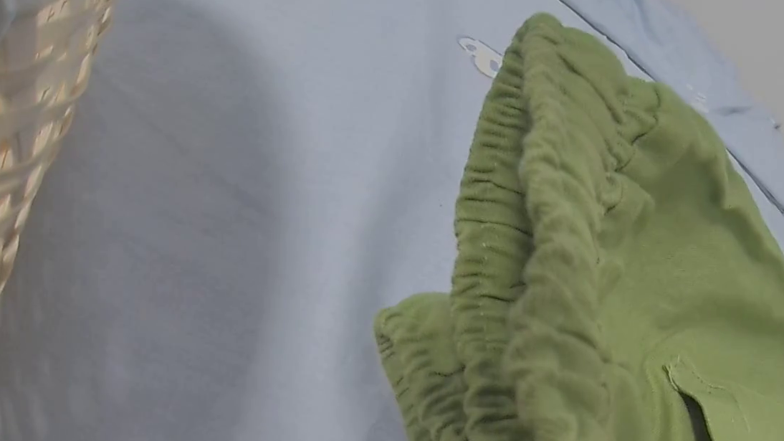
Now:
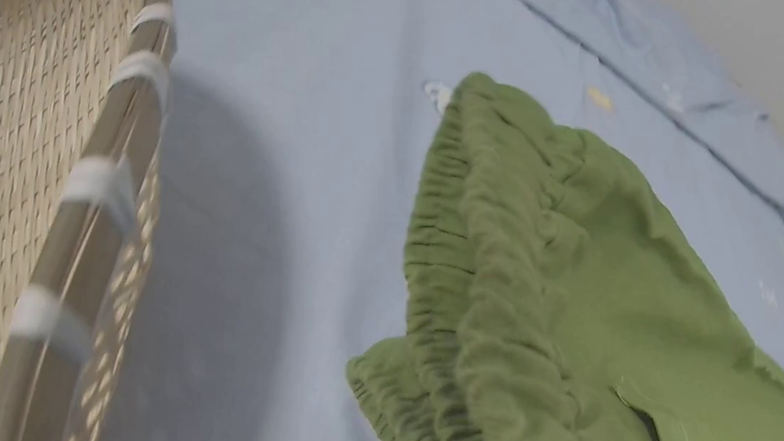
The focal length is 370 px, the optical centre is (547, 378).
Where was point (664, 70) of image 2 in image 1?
[688, 71]
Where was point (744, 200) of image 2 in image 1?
[766, 209]
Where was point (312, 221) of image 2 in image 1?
[310, 163]
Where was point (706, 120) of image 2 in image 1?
[728, 123]
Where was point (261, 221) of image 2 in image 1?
[238, 156]
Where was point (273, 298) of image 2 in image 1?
[243, 261]
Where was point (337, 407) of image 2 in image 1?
[338, 436]
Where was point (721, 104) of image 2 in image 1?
[741, 110]
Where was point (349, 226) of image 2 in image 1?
[362, 174]
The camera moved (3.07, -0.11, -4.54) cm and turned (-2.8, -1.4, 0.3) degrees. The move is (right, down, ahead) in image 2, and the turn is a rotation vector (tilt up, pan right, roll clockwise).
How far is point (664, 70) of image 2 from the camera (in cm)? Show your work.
In image 1: (688, 71)
Lens distortion: too large to triangulate
Depth by eye ~ 39.6 cm
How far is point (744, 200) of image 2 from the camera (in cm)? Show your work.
In image 1: (766, 209)
Lens distortion: too large to triangulate
Depth by eye ~ 50.2 cm
